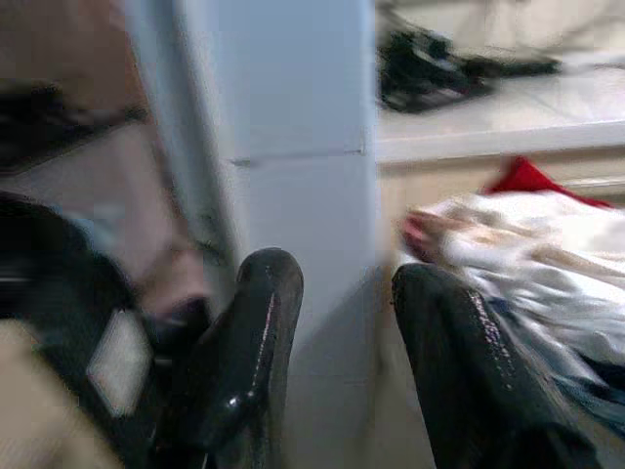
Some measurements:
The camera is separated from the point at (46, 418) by 20.3cm.
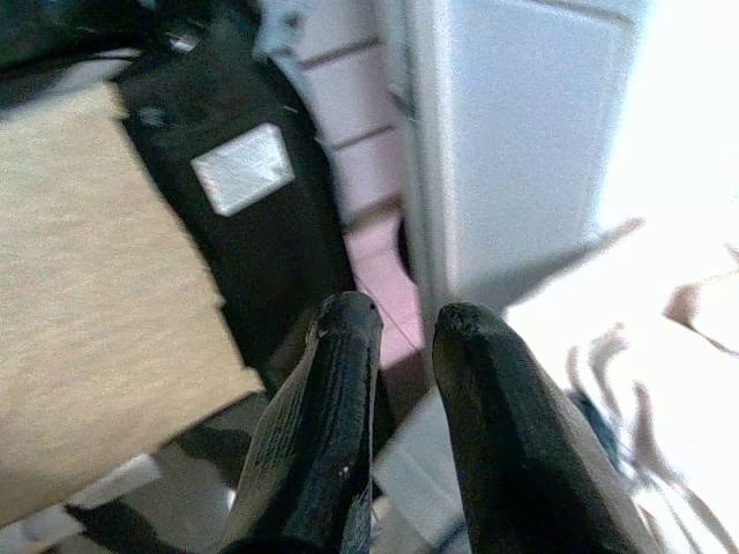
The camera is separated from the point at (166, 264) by 34.6cm.
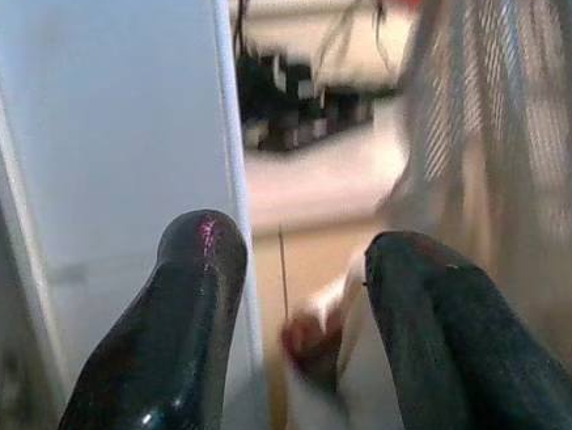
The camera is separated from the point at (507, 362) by 6.3cm.
